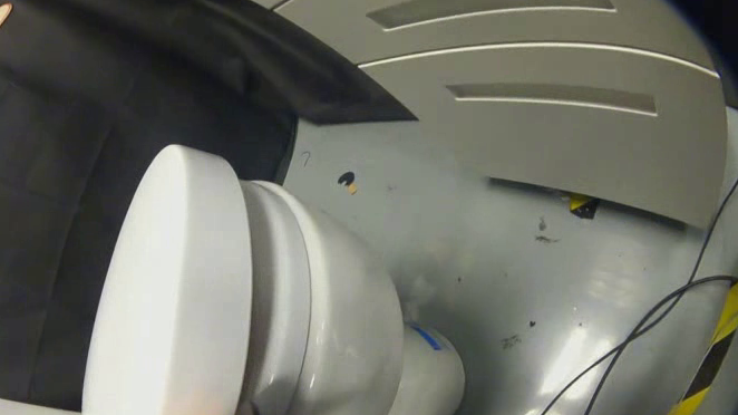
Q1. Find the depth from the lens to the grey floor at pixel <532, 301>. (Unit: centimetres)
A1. 52.8 cm

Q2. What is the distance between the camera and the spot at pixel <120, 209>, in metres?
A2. 0.859 m

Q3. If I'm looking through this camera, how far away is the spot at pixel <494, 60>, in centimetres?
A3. 27.2 cm

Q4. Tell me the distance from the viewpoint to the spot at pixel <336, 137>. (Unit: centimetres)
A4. 107.1 cm

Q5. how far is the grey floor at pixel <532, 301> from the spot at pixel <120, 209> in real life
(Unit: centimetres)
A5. 105.3 cm

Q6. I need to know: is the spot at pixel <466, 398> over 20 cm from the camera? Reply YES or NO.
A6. YES

